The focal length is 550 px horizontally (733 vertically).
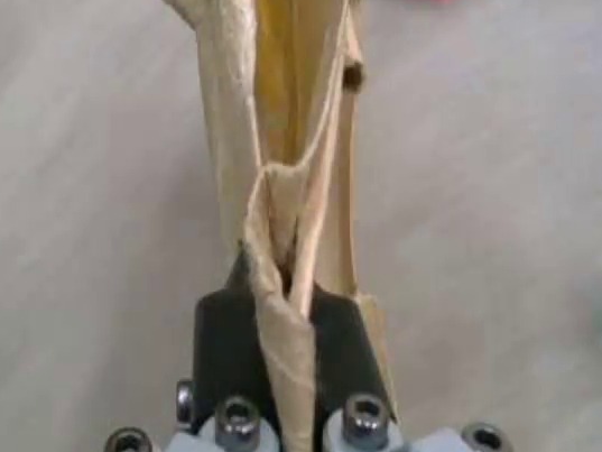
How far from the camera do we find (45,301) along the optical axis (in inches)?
7.86

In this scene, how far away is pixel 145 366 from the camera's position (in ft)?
0.64

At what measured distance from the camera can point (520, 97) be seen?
316 mm

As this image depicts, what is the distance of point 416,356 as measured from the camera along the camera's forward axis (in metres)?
0.22

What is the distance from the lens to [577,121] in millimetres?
314

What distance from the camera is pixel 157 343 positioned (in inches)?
7.91

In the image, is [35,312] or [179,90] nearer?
[35,312]

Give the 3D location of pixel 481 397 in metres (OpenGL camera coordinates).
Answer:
(0.069, -0.050, -0.220)

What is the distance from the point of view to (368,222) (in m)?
0.25

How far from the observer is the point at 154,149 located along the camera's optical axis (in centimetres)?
24.9

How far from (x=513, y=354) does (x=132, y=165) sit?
0.17m

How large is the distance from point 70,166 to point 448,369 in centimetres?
17.3

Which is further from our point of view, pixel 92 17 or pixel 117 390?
pixel 92 17

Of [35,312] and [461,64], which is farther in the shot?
[461,64]

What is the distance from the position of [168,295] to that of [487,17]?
0.24 metres

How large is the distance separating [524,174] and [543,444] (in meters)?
0.11

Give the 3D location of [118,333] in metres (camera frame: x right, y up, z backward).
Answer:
(-0.070, -0.031, -0.199)

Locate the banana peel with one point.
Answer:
(288, 102)
